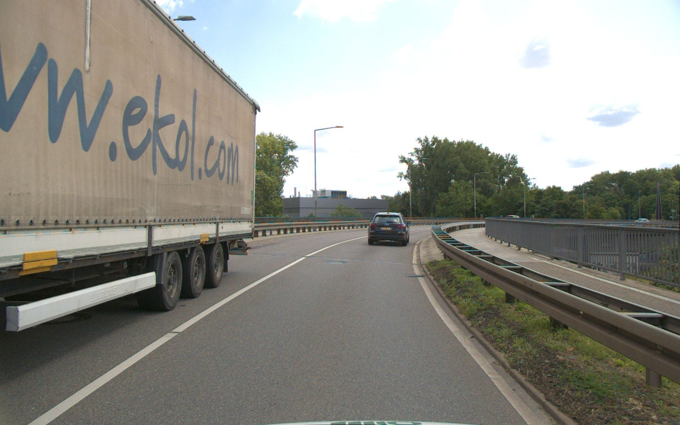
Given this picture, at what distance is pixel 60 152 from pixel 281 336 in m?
3.48

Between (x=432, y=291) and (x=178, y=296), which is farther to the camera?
(x=432, y=291)

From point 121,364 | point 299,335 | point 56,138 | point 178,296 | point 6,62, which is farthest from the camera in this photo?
point 178,296

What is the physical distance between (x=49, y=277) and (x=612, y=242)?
34.1ft

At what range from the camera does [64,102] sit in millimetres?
5218

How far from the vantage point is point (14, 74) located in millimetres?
4485

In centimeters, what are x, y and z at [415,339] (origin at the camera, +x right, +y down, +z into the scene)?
(88, 156, 720)

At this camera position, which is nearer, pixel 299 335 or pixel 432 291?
pixel 299 335

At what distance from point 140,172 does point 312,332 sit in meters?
2.93

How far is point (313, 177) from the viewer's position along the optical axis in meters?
51.0

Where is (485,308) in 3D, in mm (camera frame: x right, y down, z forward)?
(2015, 1361, 8232)

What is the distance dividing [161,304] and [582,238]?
9.55 meters

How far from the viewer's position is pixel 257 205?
14250 mm

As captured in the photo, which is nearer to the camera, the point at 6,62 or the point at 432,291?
the point at 6,62

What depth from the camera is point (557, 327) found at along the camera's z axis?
645 cm

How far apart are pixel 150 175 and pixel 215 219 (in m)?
3.10

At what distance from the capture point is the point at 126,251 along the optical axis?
6.55m

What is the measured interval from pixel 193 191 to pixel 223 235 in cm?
207

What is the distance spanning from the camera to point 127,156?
21.7ft

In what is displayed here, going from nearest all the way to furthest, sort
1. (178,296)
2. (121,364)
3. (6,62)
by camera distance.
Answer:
(6,62) < (121,364) < (178,296)

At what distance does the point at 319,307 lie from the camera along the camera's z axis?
9307 mm

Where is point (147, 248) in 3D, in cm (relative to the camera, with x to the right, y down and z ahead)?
(-249, 47, 718)

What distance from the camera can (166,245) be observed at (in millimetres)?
7835
